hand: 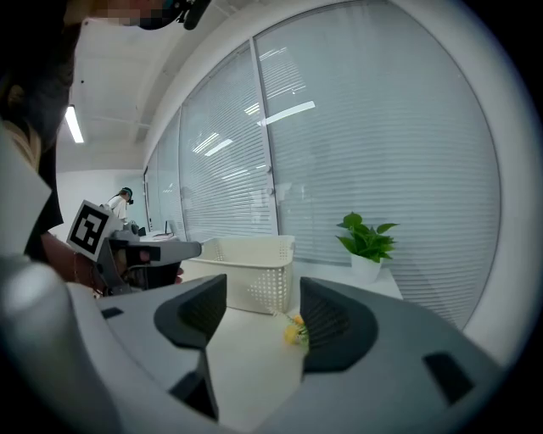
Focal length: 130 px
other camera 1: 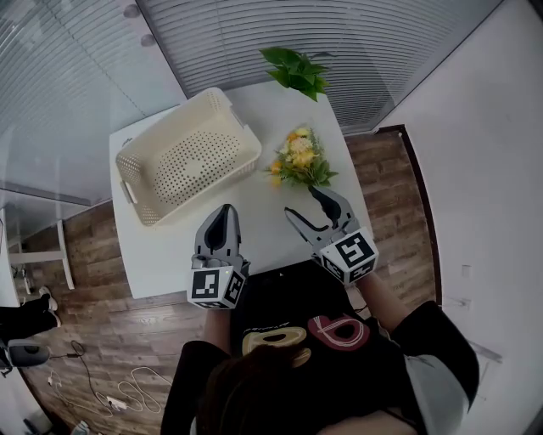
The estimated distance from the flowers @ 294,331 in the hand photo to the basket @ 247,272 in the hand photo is 156 mm.
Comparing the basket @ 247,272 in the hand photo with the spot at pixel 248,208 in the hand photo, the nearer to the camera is the basket @ 247,272 in the hand photo.
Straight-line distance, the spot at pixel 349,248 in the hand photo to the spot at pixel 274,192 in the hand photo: 387 mm.
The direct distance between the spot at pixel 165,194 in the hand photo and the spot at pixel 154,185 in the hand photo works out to 736 mm.
